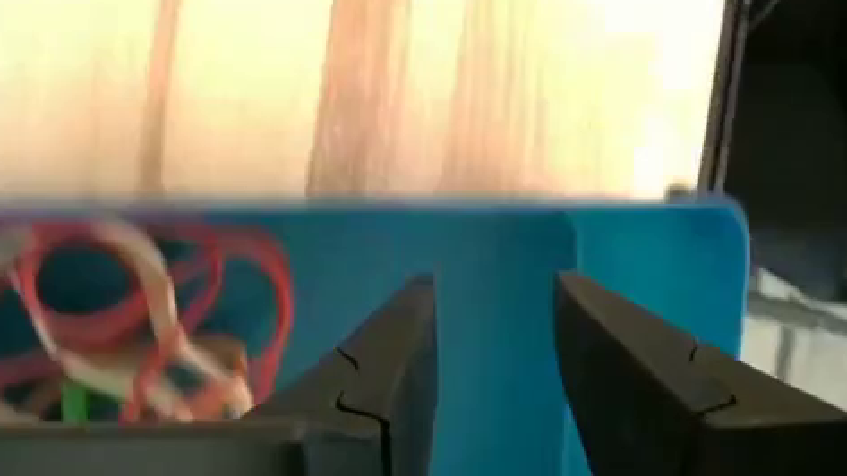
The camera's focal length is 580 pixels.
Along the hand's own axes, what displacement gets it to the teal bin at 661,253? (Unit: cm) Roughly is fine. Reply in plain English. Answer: Move the gripper 6 cm to the right, 3 cm down and 8 cm forward.
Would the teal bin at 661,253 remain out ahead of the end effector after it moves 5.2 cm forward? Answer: Yep
